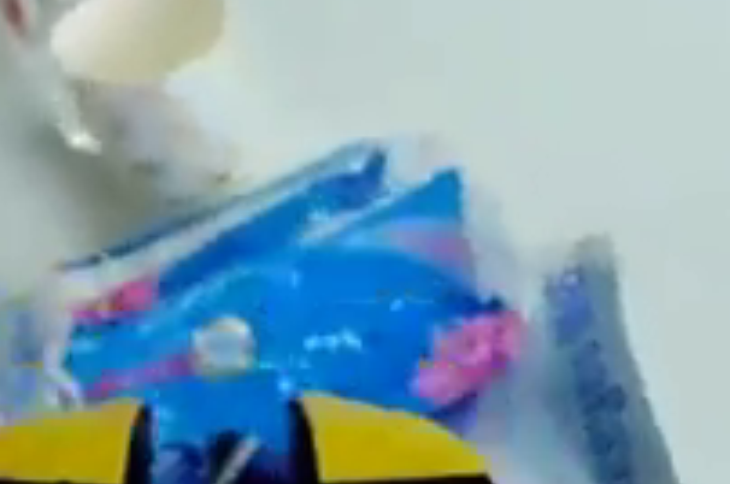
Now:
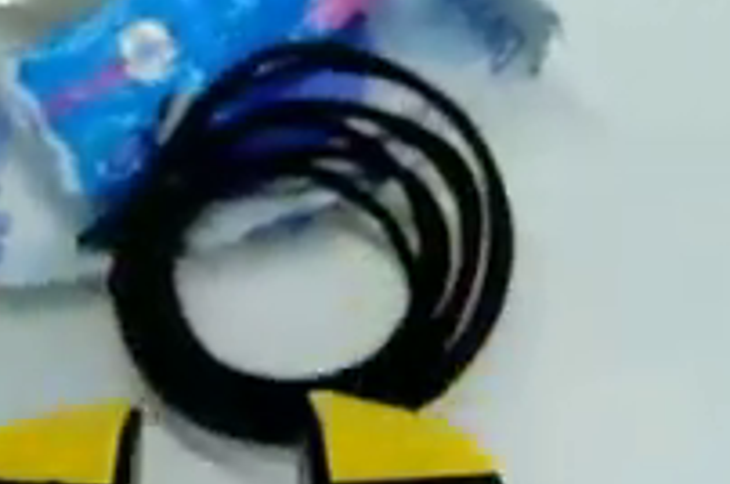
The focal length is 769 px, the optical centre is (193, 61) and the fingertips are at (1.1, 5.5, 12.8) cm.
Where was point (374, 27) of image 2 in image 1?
[486, 408]
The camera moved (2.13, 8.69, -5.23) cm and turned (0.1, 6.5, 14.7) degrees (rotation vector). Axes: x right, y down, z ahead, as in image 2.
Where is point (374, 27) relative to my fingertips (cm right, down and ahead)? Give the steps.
In image 1: (486, 408)
Lens distortion: too large to triangulate
Estimated depth ≈ 25.0 cm
Right of the camera = (x − centre x) × depth ÷ focal length = (374 − 193) × 25.0 ÷ 769 = 5.9 cm
Down from the camera = (y − centre y) × depth ÷ focal length = (27 − 61) × 25.0 ÷ 769 = -1.1 cm
Offset = (right, down, depth) − fingertips = (5.9, -1.1, 25.0) − (1.1, 5.5, 12.8) = (4.8, -6.6, 12.2) cm
Is that point where the fingertips would close? no
